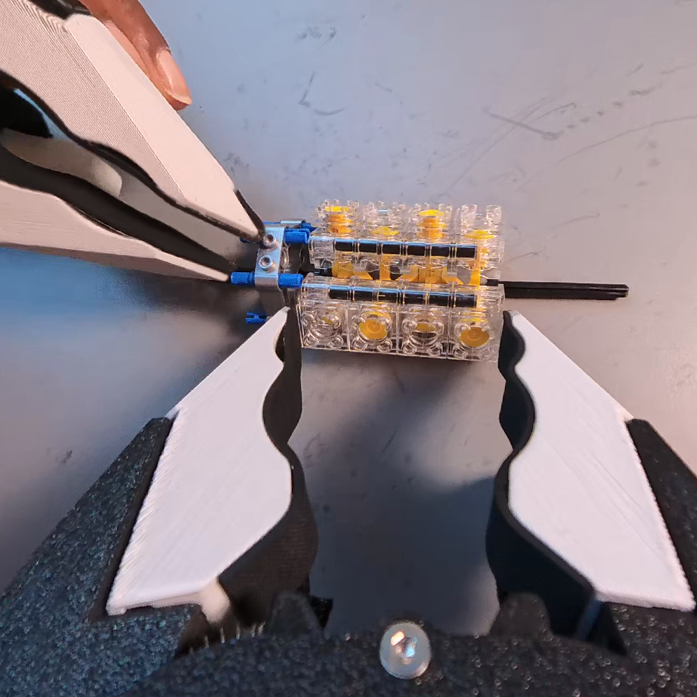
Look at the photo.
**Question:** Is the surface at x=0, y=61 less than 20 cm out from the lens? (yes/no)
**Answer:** Yes.

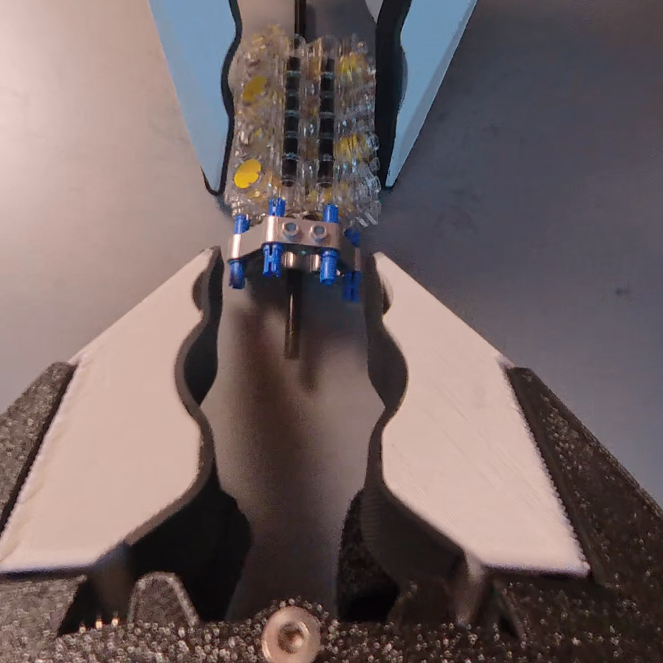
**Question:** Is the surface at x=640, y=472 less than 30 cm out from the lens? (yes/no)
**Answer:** Yes.

